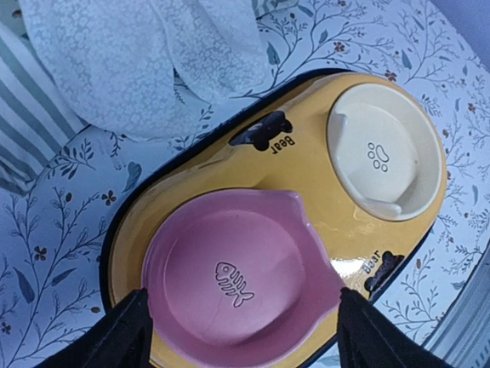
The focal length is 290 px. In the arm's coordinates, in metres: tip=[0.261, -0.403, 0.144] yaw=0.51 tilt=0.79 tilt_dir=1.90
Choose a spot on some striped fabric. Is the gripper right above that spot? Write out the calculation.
Striped fabric: at (23, 123)
Where the gripper would land: (216, 280)
Error right in the image ≈ -0.152 m
Error up in the image ≈ 0.099 m
Image right, in the arm's axes = (cos(yaw), sin(yaw)) = (cos(0.51), sin(0.51)) = (0.873, 0.488)
Image up, in the arm's axes = (-sin(yaw), cos(yaw)) = (-0.488, 0.873)
Move = error right × image right + error up × image up = -0.152 × (0.873, 0.488) + 0.099 × (-0.488, 0.873) = (-0.181, 0.012) m
Goal = tip + move = (0.261, -0.403) + (-0.181, 0.012) = (0.080, -0.391) m
Distance to move = √((-0.181)² + 0.012²) = 0.181 m
Lined up (within 0.02 m)? 0.181 ≥ 0.02, so no
